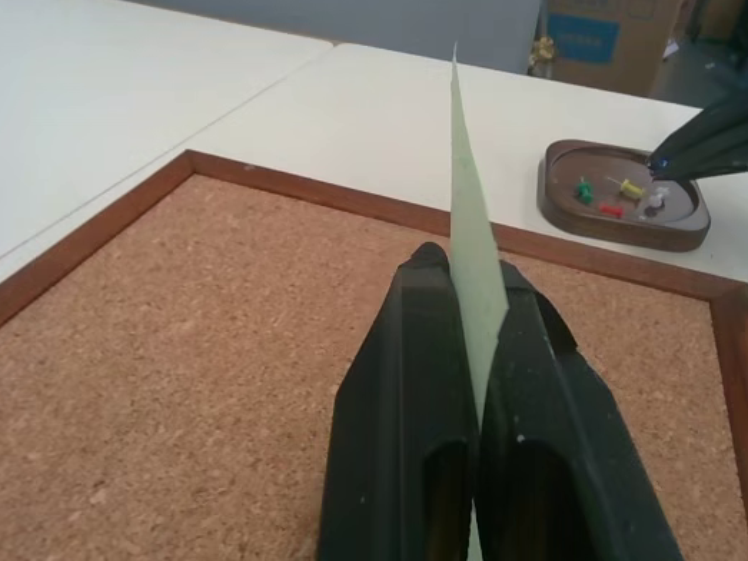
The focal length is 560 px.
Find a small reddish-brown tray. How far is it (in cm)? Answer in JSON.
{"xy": [615, 225], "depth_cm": 28.5}
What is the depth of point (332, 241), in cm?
26.3
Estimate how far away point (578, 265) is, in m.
0.257
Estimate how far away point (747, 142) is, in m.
0.248
